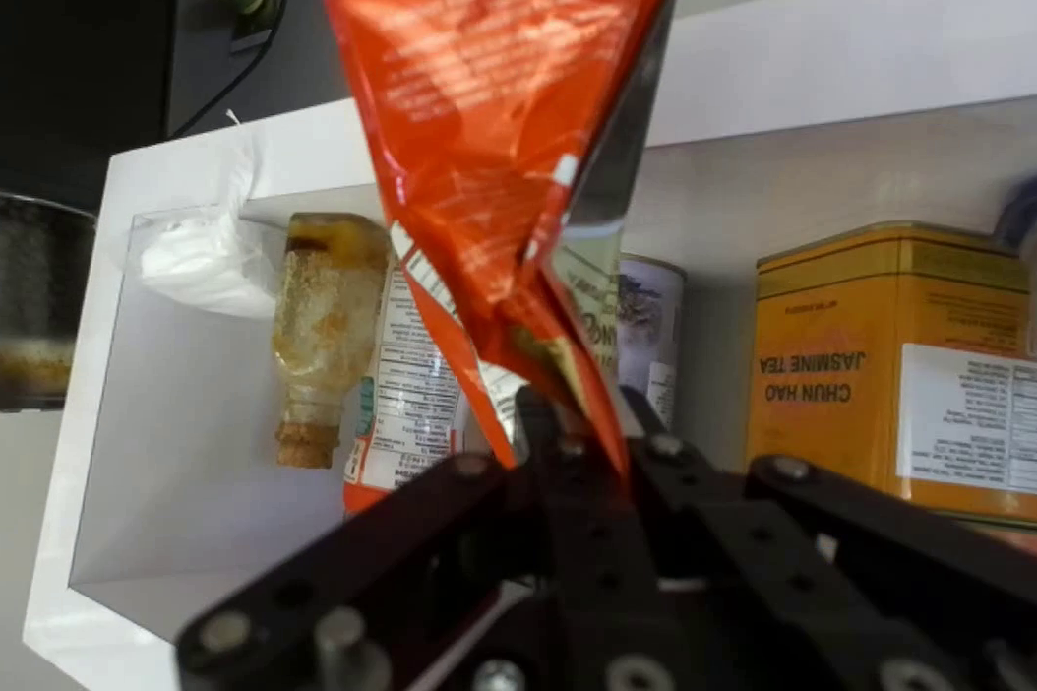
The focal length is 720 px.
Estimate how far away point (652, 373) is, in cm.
33.9
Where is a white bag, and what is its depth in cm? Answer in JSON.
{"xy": [203, 269], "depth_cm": 35.8}
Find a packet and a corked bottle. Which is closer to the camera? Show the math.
Packet: pixel (488, 110), depth ≈ 12.7 cm
Corked bottle: pixel (330, 316), depth ≈ 33.3 cm
Depths: 12.7 < 33.3
Closer: packet
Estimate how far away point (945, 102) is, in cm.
17.9
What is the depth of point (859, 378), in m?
0.251
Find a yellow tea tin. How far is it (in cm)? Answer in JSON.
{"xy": [823, 376], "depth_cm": 26.8}
